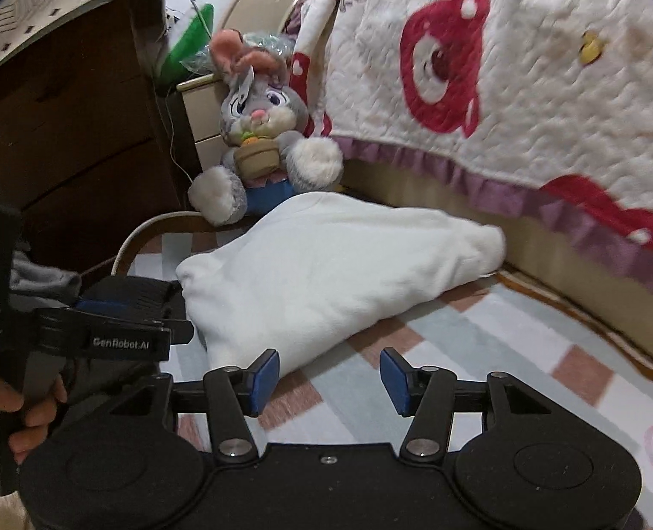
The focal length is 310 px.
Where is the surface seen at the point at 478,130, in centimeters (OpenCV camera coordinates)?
(19.8, -18.0, 36.0)

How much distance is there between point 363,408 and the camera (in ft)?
0.950

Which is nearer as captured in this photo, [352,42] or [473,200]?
[473,200]

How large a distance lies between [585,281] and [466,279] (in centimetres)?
17.1

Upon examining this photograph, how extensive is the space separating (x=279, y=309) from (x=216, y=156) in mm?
619

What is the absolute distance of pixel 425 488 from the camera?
4.5 cm

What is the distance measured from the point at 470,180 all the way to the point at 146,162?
549mm

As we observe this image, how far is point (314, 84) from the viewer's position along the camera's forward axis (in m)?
0.720

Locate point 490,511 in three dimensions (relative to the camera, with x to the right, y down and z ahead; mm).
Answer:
(27, 39, 35)

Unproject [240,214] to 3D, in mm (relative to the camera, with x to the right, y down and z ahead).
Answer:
(-175, -104, 634)

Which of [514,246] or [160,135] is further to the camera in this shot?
[160,135]

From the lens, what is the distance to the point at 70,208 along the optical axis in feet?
1.510

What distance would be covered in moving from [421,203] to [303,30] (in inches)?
20.14

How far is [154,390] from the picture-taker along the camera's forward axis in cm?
7.8

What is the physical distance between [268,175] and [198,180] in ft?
0.491

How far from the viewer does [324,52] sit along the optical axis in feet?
2.124

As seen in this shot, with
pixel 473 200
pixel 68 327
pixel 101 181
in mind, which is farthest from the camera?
pixel 101 181

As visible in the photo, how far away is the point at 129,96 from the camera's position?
435 mm

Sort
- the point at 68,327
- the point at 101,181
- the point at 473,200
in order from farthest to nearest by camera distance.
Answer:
the point at 101,181
the point at 473,200
the point at 68,327

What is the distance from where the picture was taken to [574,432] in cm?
4.9

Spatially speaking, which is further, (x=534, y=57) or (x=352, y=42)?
(x=352, y=42)

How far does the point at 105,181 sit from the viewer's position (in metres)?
0.480

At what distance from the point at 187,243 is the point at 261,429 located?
427 mm
